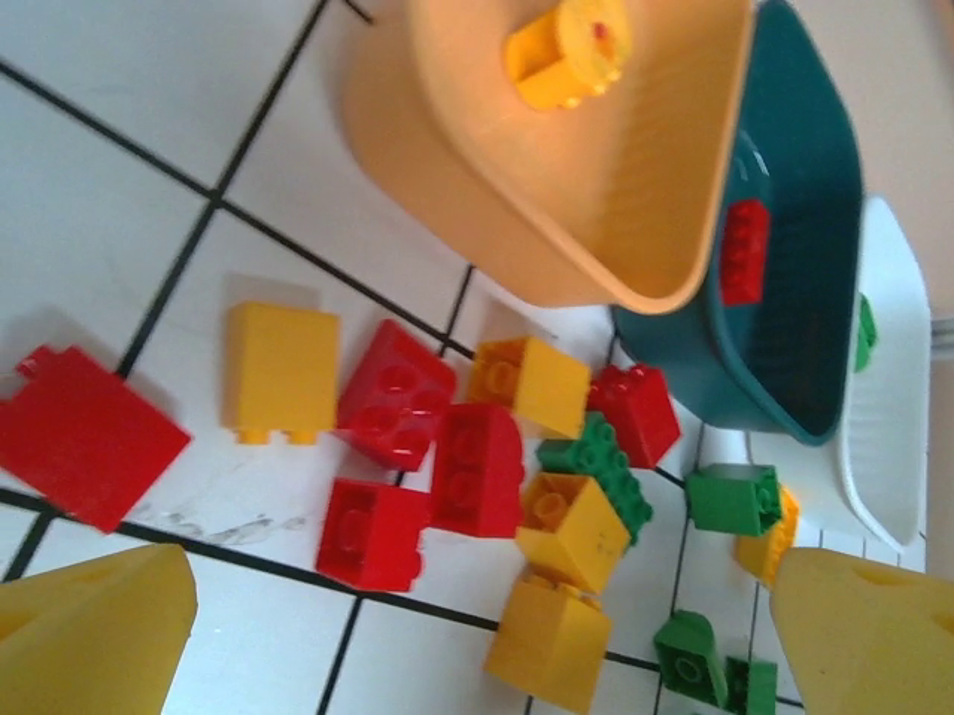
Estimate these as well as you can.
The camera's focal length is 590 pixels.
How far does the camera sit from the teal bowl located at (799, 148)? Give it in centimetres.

Estimated at 41.6 centimetres.

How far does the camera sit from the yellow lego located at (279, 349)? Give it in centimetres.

Estimated at 18.0 centimetres.

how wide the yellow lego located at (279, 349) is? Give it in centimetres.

It's about 3.3 centimetres across.

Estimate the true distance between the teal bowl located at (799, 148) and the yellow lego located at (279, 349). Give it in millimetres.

About 403 millimetres.

